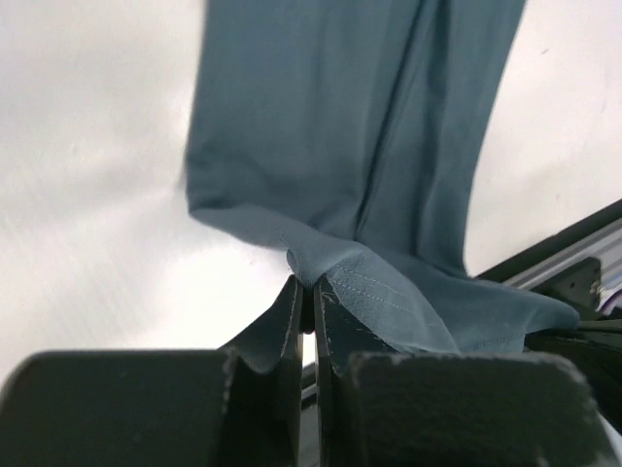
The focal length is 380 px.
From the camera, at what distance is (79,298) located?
233 mm

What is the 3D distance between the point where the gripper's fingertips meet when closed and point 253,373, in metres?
0.11

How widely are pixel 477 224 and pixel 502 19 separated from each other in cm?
15.4

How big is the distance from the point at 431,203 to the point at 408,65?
0.330ft

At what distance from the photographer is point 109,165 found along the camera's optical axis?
8.69 inches

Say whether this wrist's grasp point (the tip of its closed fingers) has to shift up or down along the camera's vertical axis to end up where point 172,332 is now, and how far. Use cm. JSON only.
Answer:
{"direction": "down", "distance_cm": 4.6}

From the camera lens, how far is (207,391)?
0.03m

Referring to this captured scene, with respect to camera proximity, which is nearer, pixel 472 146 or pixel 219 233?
pixel 219 233

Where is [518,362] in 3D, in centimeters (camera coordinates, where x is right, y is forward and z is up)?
(1.8, 3.2, -1.0)

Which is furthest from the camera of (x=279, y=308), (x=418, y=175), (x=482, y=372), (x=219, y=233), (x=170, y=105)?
(x=418, y=175)

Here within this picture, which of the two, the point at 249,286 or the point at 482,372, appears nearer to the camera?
the point at 482,372

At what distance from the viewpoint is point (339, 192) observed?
268mm

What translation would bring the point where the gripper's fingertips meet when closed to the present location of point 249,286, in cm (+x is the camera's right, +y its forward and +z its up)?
(-4.0, 12.2, -1.6)

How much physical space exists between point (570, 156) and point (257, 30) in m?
0.29

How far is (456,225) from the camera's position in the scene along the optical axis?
30.1 cm

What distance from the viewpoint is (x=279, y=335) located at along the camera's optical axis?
0.284 ft

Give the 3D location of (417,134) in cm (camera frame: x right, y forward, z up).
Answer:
(8.0, 27.9, 7.6)

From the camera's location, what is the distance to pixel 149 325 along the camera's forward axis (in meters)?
0.25

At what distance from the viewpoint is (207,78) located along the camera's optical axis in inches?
8.79

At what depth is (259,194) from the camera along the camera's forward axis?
25.0cm

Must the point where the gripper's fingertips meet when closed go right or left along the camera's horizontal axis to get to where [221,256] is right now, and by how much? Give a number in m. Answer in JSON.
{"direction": "left", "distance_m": 0.057}

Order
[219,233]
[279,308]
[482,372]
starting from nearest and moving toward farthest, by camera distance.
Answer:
1. [482,372]
2. [279,308]
3. [219,233]

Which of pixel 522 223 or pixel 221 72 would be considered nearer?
pixel 221 72

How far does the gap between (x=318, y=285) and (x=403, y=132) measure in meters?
0.18

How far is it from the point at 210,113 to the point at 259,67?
0.04 metres

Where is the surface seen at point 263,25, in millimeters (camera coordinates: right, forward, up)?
(-26, 224, 125)

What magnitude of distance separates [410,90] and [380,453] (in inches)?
10.92
